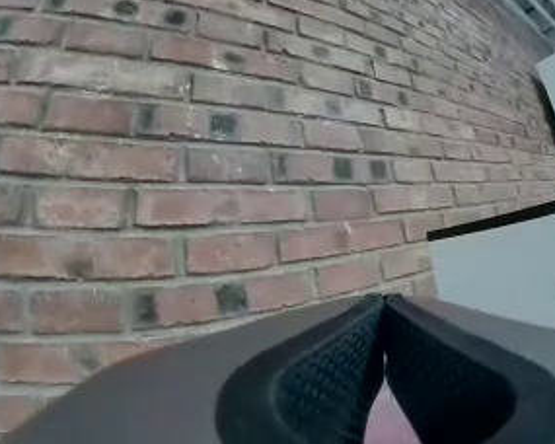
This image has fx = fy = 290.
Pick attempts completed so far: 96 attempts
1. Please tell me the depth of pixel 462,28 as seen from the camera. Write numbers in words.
Thirty inches.
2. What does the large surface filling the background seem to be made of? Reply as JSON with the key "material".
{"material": "brick"}
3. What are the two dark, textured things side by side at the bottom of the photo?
They look like the fingers of the gripper.
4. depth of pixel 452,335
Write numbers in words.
Three inches.
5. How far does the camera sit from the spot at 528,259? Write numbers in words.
Seven inches.
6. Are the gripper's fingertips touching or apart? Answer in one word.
Touching
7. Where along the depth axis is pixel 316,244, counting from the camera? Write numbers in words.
Eighteen inches.
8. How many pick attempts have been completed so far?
96 attempts
